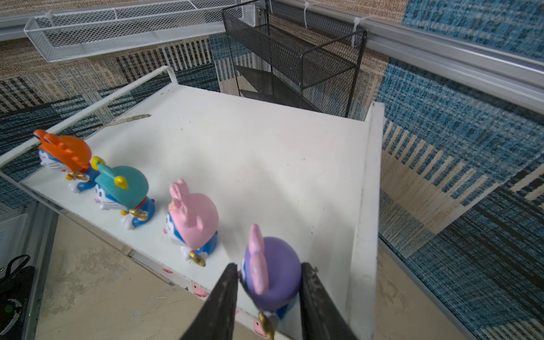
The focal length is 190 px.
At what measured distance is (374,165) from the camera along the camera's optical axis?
14.2cm

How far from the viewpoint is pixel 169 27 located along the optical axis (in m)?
0.464

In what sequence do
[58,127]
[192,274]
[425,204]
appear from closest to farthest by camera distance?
1. [192,274]
2. [58,127]
3. [425,204]

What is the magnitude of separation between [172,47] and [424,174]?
0.662 metres

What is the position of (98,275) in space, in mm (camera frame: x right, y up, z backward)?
(-392, -232, -438)

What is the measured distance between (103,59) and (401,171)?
72.7 centimetres

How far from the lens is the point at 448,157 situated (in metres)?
0.303

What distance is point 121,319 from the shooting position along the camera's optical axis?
1.257 feet

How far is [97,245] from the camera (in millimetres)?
485

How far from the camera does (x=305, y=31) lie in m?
0.406

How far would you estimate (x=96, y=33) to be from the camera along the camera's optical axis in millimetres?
407

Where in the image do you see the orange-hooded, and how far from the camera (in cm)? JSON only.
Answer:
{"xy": [63, 154], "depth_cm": 14.0}

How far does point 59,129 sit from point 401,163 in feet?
1.651

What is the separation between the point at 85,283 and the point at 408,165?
723 millimetres

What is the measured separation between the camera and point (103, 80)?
0.497 m

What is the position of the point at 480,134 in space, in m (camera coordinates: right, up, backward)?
(0.285, 0.042, -0.258)

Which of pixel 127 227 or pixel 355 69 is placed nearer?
pixel 127 227

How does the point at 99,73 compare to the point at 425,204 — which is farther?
the point at 99,73
